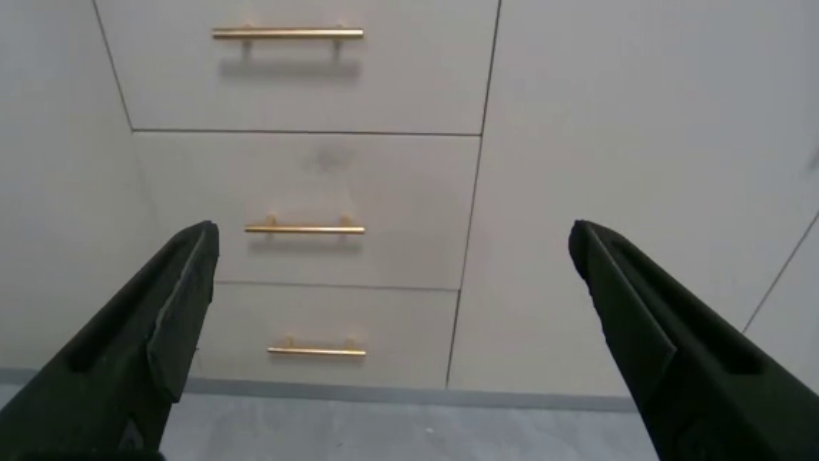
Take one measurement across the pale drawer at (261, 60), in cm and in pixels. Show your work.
Physical size ~ 36.3 cm
Endpoints: (113, 60), (488, 60)
Apparent size = 488 - 113 = 375 px
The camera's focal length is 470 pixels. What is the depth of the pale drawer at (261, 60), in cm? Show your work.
Depth = focal length * physical size / apparent size = 470 * 36.3 / 375 = 45.5 cm
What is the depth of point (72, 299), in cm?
67.6
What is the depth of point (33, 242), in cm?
61.1
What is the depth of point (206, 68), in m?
0.454
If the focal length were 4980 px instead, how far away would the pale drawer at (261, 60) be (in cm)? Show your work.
Depth = focal length * physical size / apparent size = 4980 * 36.3 / 375 = 482.1 cm
